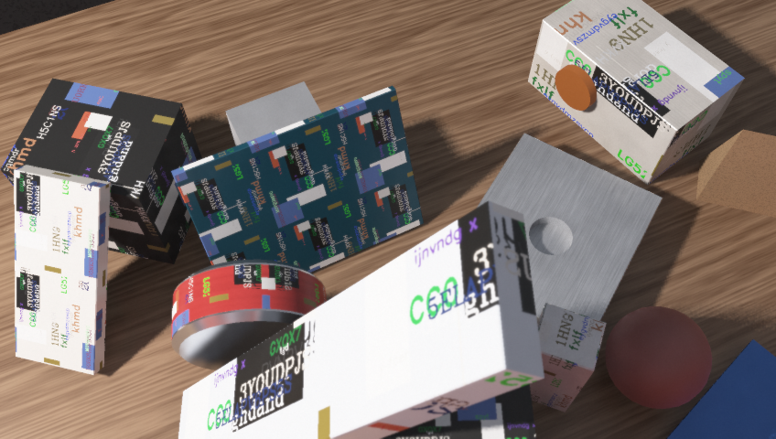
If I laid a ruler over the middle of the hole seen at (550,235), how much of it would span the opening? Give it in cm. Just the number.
2.6

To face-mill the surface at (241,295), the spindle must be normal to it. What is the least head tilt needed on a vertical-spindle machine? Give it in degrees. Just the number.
1

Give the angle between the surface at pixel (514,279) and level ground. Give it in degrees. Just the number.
36

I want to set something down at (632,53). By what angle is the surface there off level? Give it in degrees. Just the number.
0

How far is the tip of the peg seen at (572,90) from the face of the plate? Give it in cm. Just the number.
0.6

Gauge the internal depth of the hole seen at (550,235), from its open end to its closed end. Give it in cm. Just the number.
0.8

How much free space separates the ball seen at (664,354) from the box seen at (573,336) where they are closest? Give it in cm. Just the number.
1.1

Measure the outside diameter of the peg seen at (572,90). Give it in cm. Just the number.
3.2

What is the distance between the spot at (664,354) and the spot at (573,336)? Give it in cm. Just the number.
5.6

